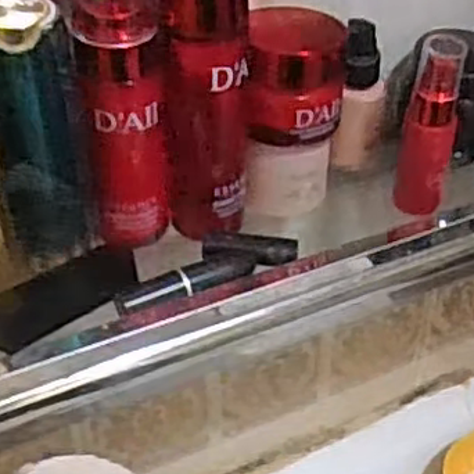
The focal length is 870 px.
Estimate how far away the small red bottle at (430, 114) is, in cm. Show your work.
Endpoints: (444, 32), (415, 218)
Actual span ~ 10.4 cm
Span in pixels = sqrt((444 - 415)**2 + (218 - 32)**2) = 188 px
Depth = focal length * actual span / span in pixels = 870 * 10.4 / 188 = 48.1 cm
